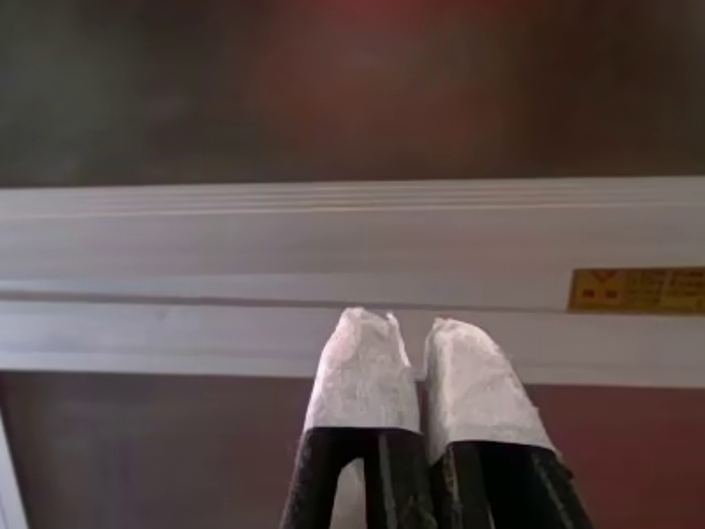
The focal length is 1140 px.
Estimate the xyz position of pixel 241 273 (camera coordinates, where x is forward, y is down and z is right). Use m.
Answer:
(0.399, 0.004, -0.039)

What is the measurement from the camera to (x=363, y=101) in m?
0.377

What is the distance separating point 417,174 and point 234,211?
0.206 feet

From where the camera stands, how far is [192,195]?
1.293 ft

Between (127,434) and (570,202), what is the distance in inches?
7.86

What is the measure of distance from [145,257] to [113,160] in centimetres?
3.4

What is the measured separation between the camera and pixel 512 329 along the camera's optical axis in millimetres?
407

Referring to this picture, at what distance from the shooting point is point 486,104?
37.6cm

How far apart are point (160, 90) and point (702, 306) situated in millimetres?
199

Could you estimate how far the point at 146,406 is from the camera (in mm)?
447

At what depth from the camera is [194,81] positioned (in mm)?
376

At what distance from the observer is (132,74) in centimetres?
37.5

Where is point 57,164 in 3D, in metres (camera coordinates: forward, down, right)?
(0.393, -0.034, -0.102)

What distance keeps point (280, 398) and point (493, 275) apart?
101 mm

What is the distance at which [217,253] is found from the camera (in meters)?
0.395

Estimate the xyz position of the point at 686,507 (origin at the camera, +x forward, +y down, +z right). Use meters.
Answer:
(0.462, 0.100, 0.136)

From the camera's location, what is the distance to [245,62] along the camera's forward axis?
37.2cm
